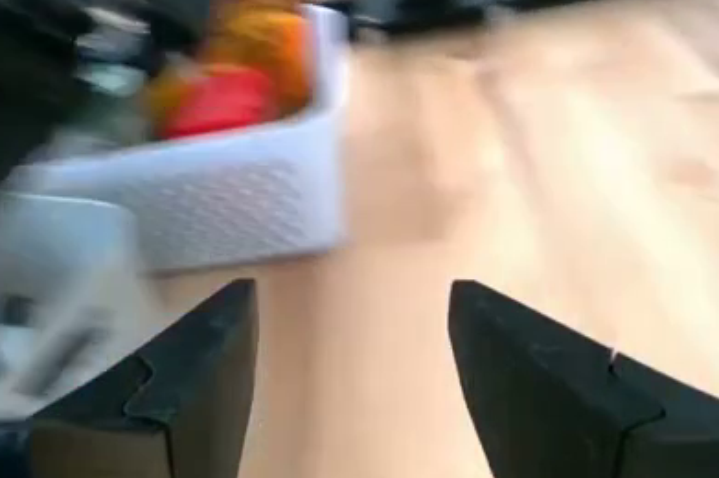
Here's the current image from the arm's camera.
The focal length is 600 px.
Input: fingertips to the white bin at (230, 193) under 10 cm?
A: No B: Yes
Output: A
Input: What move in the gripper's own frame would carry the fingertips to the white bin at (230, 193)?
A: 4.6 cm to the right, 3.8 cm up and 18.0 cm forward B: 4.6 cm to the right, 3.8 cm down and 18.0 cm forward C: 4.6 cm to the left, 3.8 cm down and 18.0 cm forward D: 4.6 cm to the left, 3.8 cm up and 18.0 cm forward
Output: C
